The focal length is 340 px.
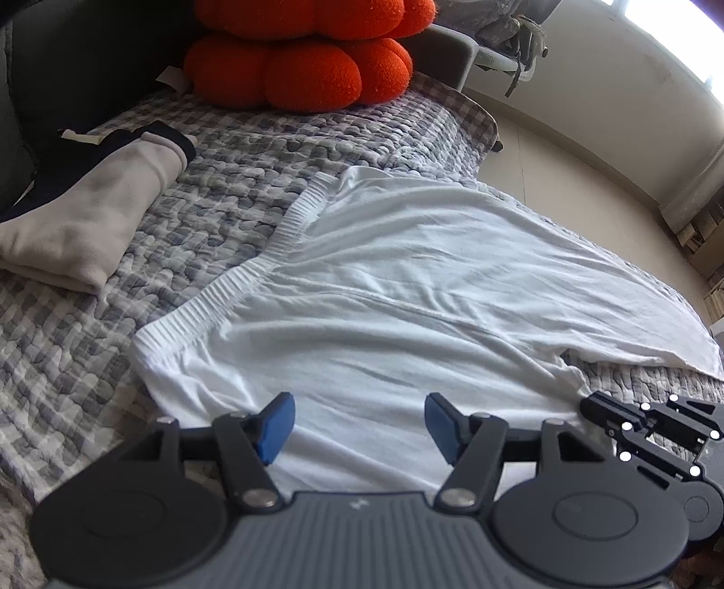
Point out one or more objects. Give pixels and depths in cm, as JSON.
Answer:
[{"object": "folded beige garment", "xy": [86, 218], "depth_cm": 19.4}, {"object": "grey checked quilt", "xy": [226, 181], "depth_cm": 28.9}]

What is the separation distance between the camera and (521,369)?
204 mm

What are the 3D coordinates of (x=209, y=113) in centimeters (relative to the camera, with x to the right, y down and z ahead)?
(-20.2, -27.8, 36.4)

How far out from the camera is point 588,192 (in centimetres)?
138.8

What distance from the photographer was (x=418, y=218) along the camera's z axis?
0.869 ft

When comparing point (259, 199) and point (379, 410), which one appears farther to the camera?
point (259, 199)

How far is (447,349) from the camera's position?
201 mm

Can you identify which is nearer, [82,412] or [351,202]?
[82,412]

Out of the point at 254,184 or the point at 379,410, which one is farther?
the point at 254,184

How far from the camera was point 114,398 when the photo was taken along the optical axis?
0.561 ft

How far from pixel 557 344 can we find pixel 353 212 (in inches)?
7.33

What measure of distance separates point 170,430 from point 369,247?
190 mm

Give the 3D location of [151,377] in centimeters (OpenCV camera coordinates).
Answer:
(-11.5, 3.2, 16.0)

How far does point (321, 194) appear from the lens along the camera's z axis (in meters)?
0.274

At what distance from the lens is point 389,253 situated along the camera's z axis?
24.2 centimetres

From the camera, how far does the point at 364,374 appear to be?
188mm

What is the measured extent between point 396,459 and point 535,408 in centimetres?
10.1

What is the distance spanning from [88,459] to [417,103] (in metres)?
0.636
